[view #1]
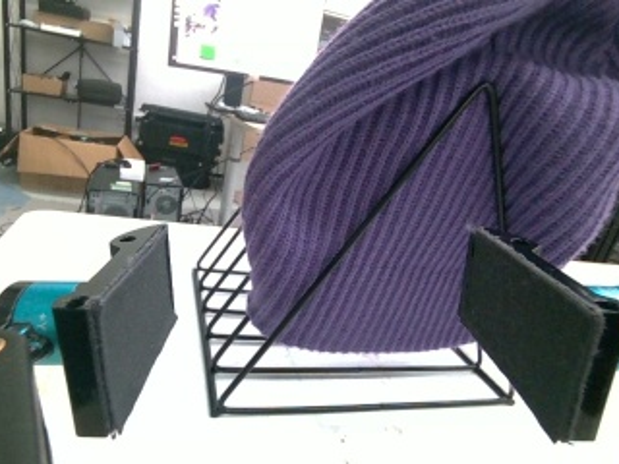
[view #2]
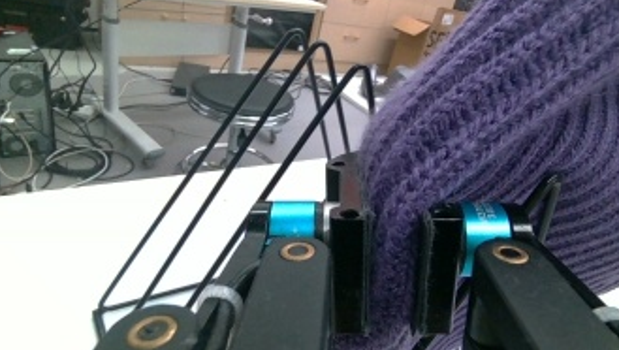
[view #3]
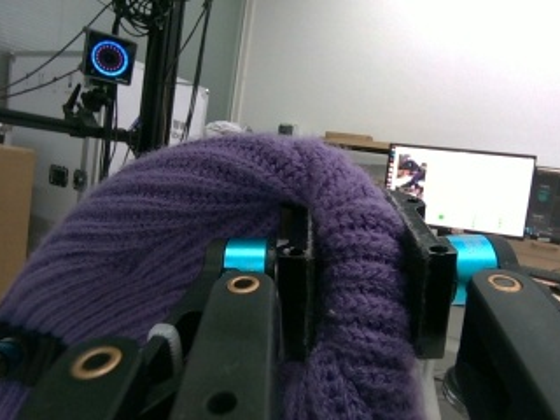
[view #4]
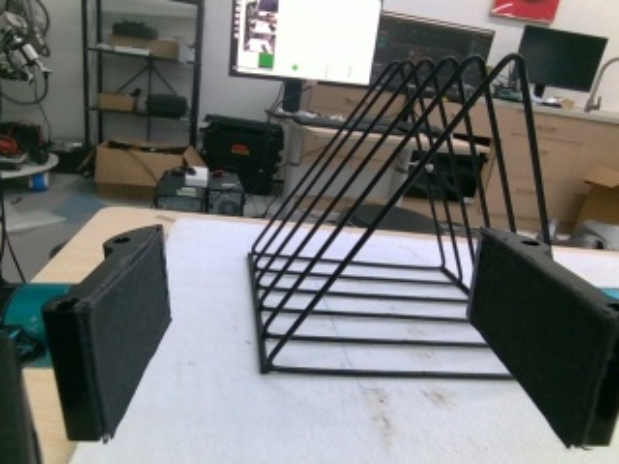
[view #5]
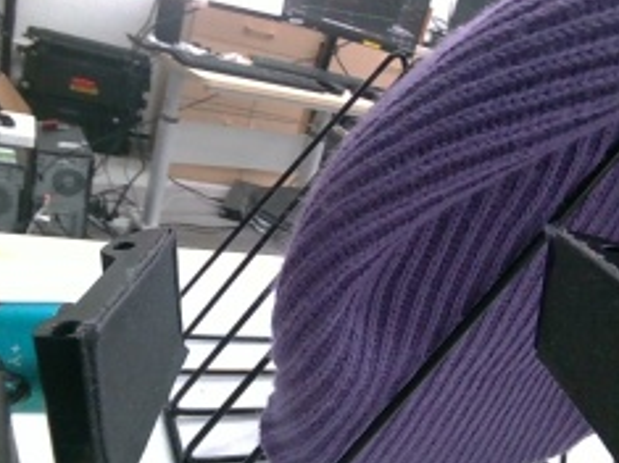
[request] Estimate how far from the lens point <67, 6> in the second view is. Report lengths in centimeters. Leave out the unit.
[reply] 227.2
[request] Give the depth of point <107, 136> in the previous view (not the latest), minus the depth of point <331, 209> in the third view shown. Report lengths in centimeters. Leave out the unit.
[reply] 298.7
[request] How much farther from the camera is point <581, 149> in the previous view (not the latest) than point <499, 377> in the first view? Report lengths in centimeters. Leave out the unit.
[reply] 273.7
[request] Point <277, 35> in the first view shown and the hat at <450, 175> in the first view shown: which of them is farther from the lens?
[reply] point <277, 35> in the first view shown
